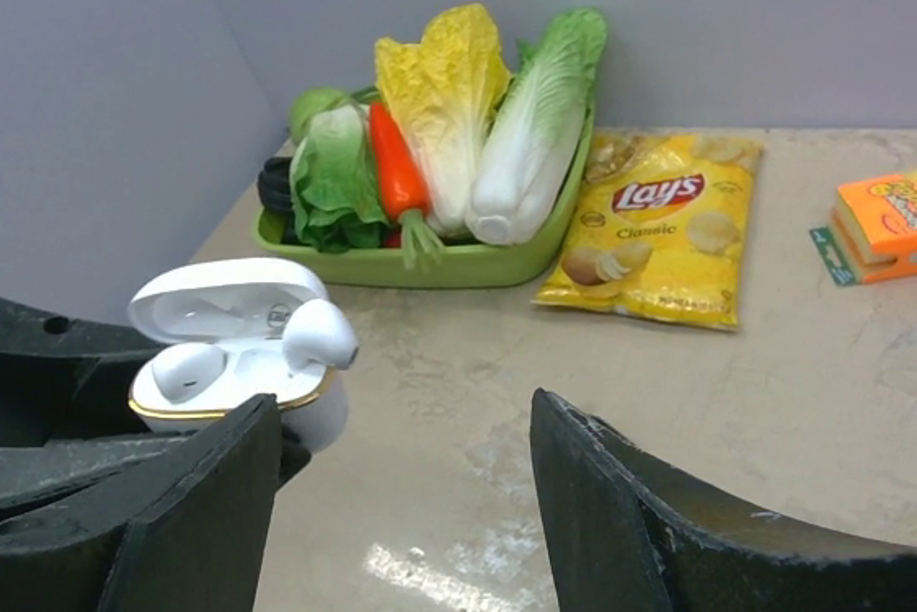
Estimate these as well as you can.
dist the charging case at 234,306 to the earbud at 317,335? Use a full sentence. The charging case at 234,306 and the earbud at 317,335 are 1.1 in apart.
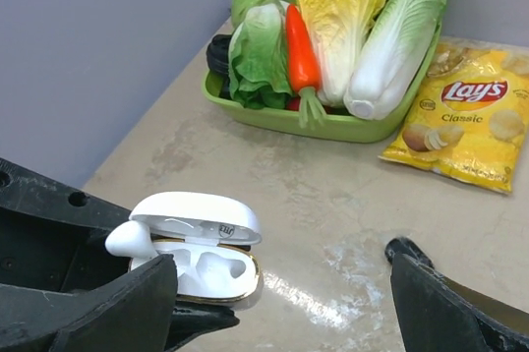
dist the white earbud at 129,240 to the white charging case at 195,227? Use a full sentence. The white earbud at 129,240 and the white charging case at 195,227 are 1.0 in apart.
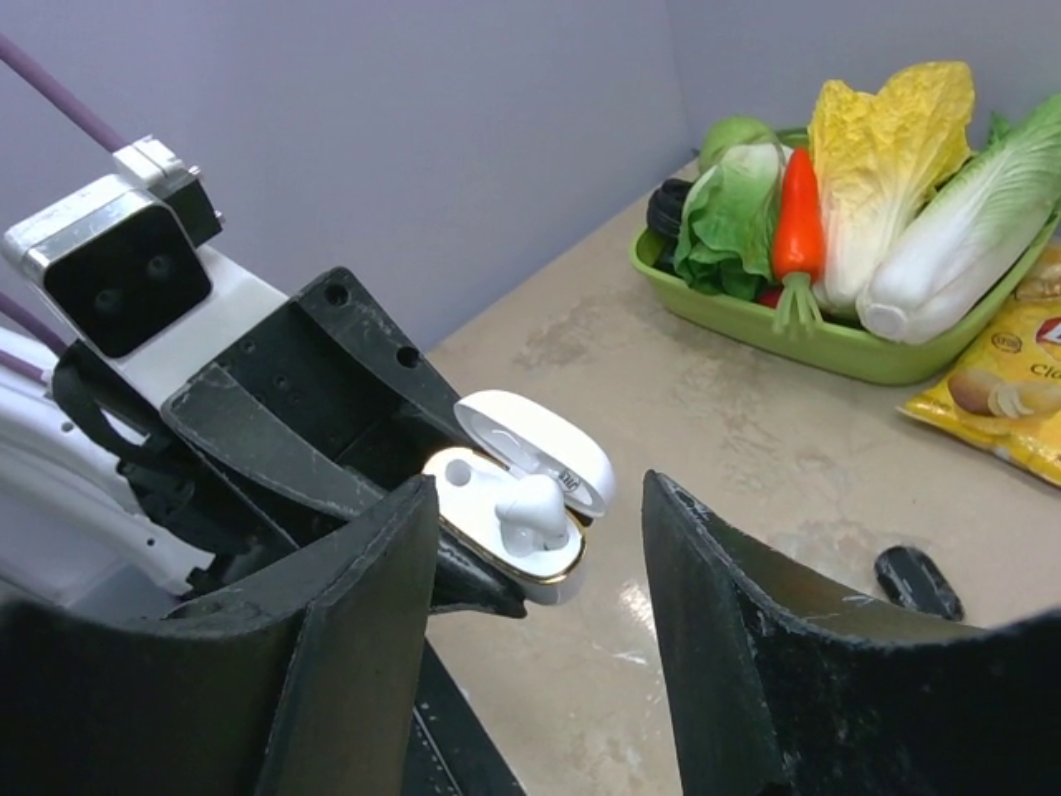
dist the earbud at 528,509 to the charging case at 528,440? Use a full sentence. The earbud at 528,509 and the charging case at 528,440 are 0.7 in apart.
